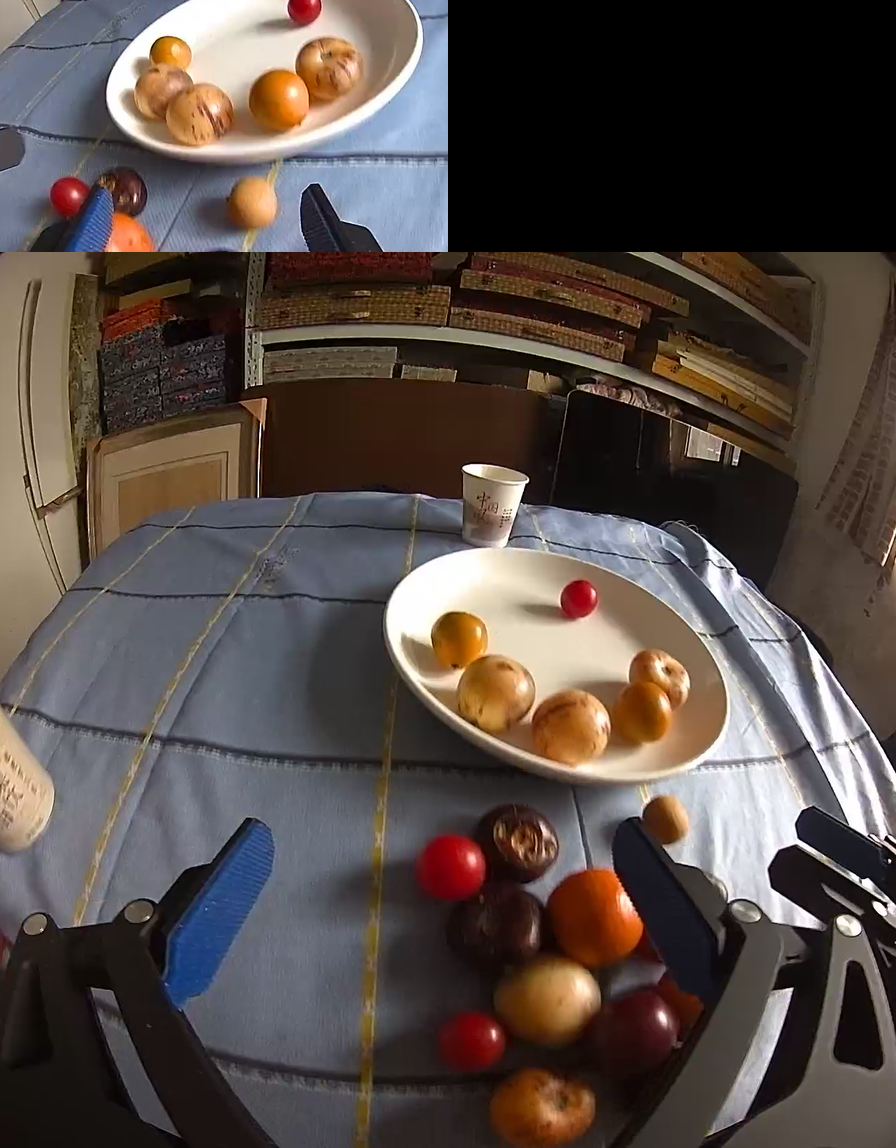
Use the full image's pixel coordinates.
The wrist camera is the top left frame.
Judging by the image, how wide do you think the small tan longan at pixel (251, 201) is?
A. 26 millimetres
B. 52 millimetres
A
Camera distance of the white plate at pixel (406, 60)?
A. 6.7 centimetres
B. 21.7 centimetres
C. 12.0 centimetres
B
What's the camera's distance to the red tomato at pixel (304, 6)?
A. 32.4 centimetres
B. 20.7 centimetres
A
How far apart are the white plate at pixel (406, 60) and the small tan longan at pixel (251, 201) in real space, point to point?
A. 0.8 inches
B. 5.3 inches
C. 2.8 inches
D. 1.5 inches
B
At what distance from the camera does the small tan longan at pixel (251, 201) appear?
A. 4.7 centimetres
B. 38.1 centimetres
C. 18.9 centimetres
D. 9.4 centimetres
C
